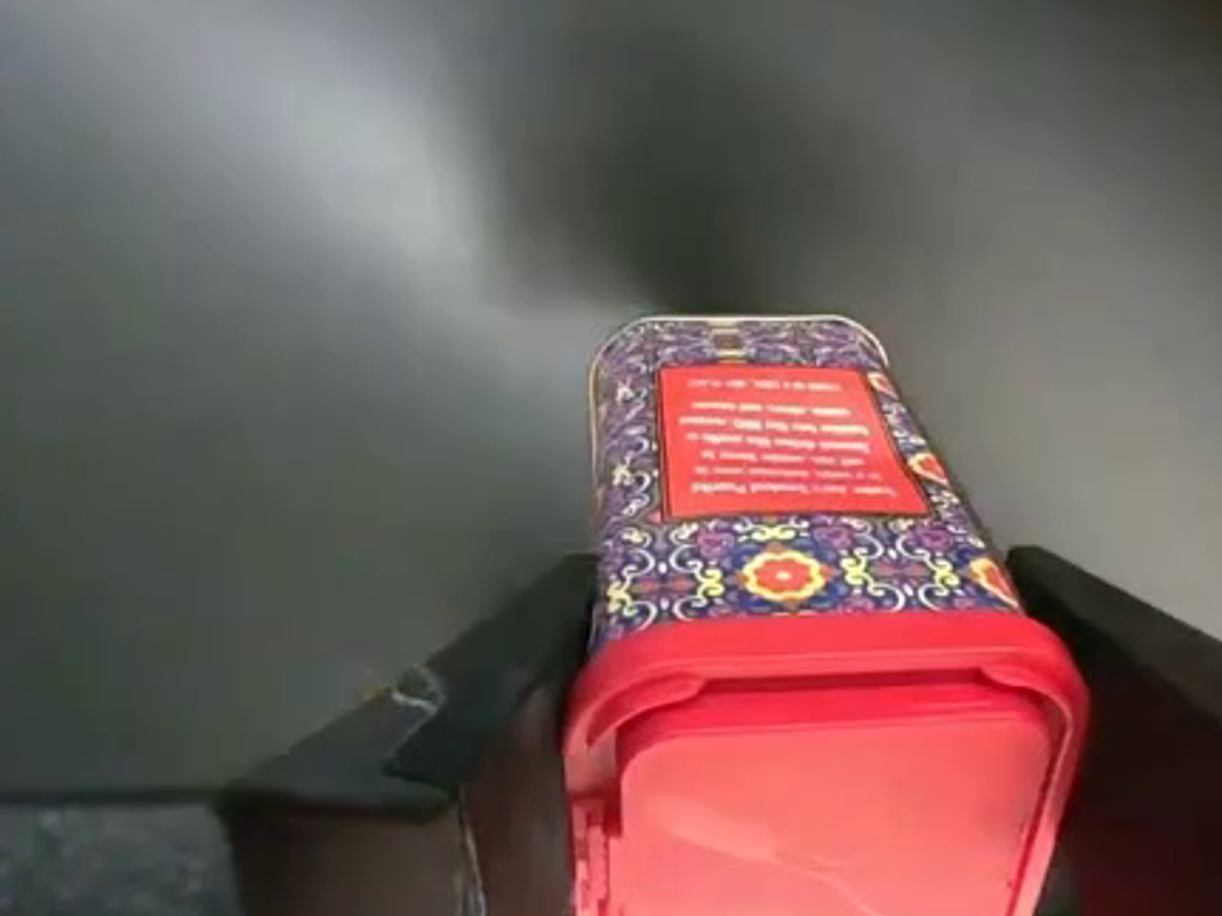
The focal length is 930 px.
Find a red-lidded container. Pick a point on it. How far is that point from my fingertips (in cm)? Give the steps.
Where the fingertips would meet: at (828, 599), depth: about 10.9 cm
Red-lidded container: at (829, 716), depth: about 7.6 cm
Forward = object depth - fingertip depth = 7.6 - 10.9 = -3.3 cm
Right of the fingertips: about -0.3 cm
Down from the fingertips: about 0.4 cm
Straight-line distance = sqrt(forward^2 + right^2 + down^2) = sqrt((-3.3)^2 + (-0.3)^2 + 0.4^2) = 3.3 cm
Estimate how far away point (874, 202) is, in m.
0.21
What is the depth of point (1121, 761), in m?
0.08
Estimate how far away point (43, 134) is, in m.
0.20
